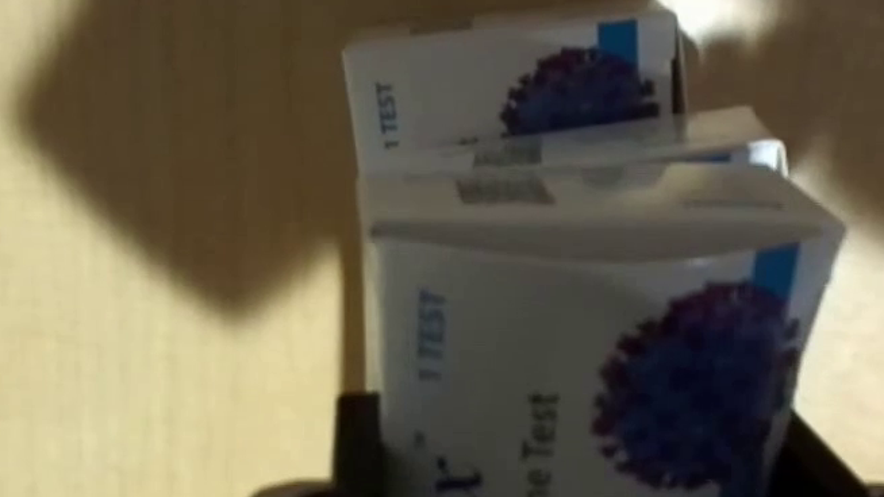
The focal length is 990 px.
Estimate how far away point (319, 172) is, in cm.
23.9
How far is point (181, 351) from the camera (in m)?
0.265
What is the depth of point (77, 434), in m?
0.279
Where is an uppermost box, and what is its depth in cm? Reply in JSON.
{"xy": [549, 72], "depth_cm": 19.5}
